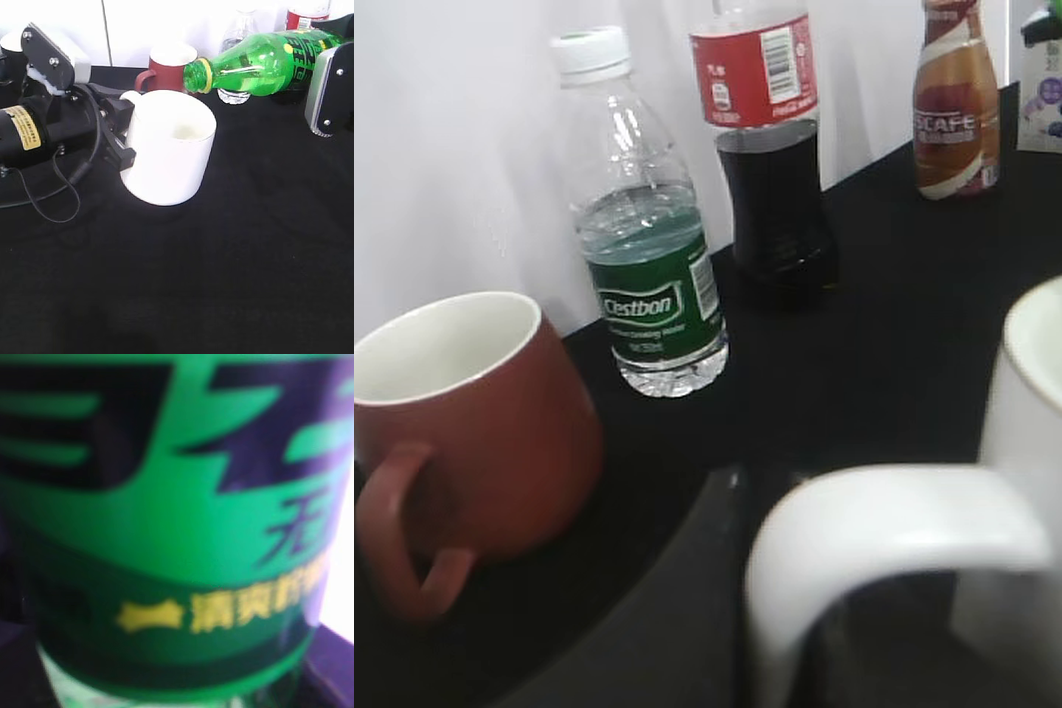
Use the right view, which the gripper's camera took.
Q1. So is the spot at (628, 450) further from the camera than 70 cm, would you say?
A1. no

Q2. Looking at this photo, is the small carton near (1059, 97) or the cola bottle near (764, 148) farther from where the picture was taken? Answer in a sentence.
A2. The small carton is further away.

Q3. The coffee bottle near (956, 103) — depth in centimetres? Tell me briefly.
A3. Roughly 44.5 cm.

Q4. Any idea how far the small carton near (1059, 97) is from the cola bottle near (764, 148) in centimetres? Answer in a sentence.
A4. My estimate is 28.3 cm.

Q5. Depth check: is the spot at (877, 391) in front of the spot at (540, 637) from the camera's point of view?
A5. no

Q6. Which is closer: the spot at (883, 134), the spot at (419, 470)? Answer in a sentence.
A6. Pretty sure it's the spot at (419, 470).

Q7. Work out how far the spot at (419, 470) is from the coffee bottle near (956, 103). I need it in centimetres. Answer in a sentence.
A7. My estimate is 37.4 cm.

